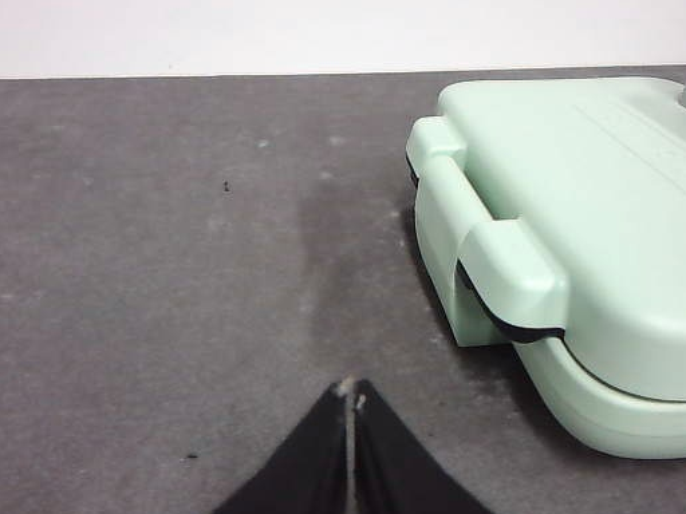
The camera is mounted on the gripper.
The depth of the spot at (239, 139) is 52.7 cm.
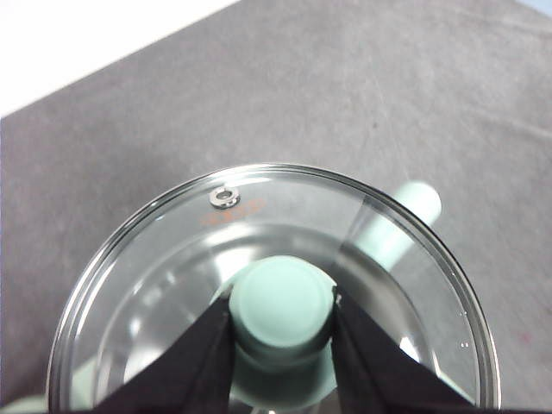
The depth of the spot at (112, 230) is 36.7 cm.
